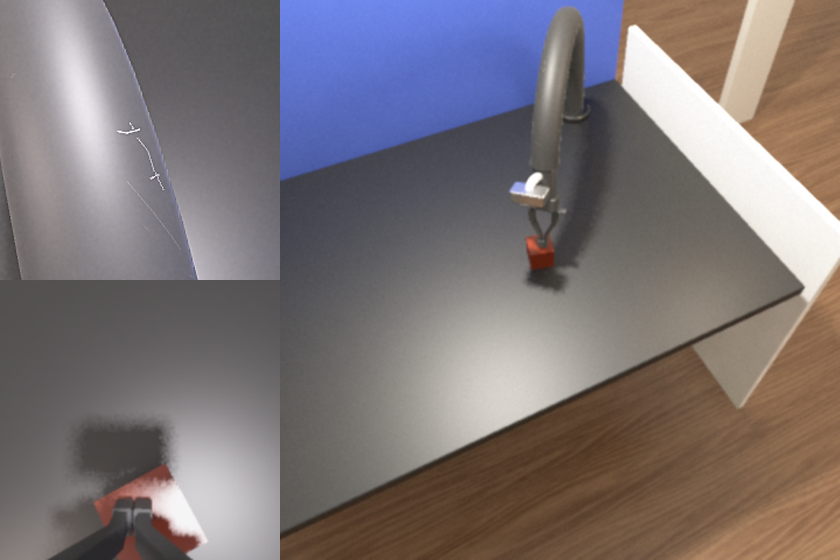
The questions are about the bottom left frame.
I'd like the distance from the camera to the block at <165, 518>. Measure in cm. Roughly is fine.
14

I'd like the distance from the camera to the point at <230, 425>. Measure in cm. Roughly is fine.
20

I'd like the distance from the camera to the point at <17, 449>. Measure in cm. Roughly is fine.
22

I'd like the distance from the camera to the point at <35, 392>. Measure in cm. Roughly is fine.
23

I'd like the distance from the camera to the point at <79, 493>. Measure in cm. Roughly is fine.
20

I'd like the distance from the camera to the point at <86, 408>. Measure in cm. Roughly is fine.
22

